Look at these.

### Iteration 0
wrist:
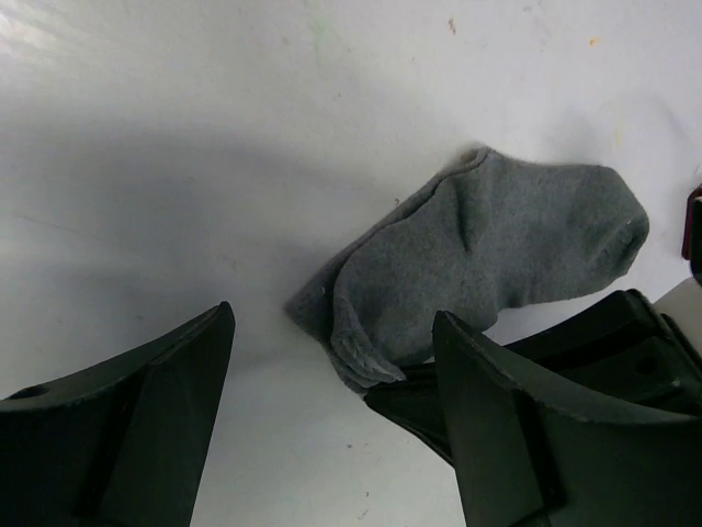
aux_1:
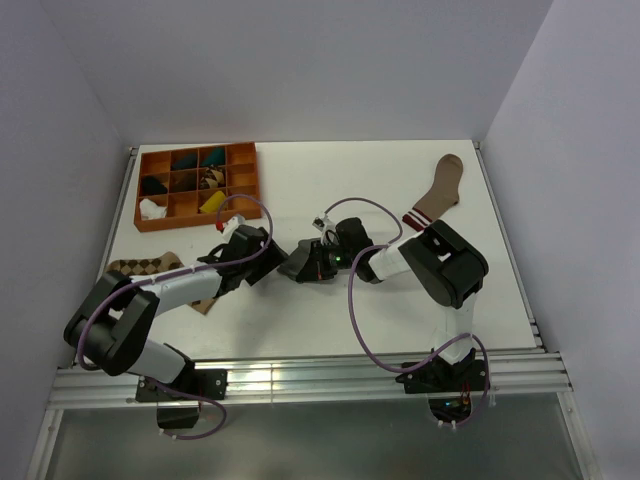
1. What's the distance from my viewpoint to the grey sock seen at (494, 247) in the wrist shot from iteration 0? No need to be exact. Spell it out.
Twenty-three centimetres.
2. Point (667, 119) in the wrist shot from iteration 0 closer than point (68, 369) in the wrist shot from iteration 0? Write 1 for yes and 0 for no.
0

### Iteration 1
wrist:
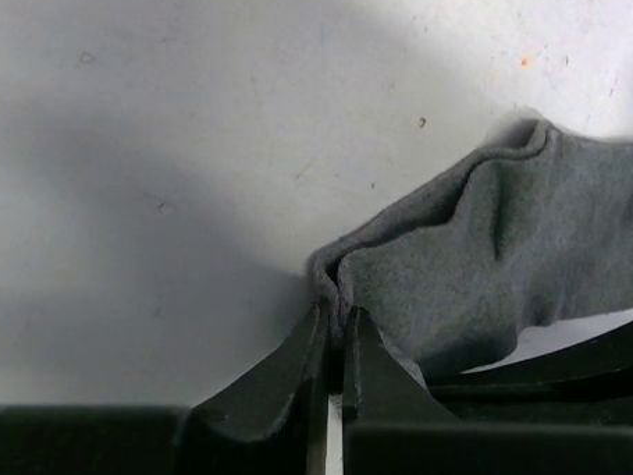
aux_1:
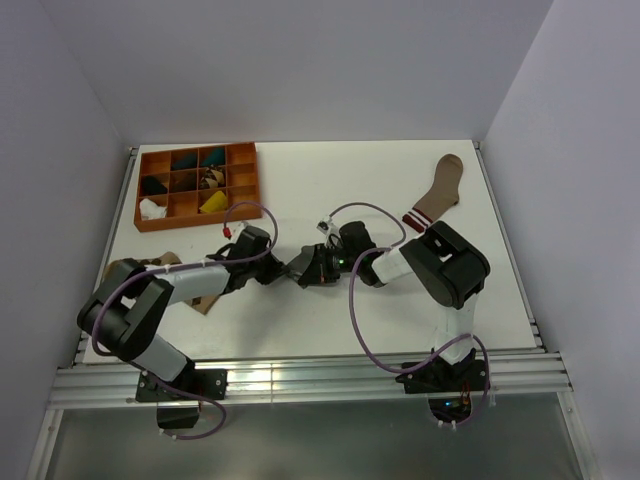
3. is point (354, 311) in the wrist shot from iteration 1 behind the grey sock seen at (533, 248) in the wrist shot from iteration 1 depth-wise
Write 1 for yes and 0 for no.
0
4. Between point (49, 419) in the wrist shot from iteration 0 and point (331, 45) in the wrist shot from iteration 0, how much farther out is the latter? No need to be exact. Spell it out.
Nine centimetres.
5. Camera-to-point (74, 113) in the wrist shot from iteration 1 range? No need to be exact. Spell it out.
Eleven centimetres.
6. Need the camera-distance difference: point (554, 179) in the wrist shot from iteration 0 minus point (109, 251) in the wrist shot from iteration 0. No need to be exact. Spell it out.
Ten centimetres.
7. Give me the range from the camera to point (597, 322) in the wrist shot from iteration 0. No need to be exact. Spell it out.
Eighteen centimetres.
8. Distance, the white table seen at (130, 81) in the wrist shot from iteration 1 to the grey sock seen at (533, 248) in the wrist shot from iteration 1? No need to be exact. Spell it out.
Sixteen centimetres.
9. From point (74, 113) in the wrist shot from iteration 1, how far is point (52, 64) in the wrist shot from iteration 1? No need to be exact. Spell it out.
One centimetre.
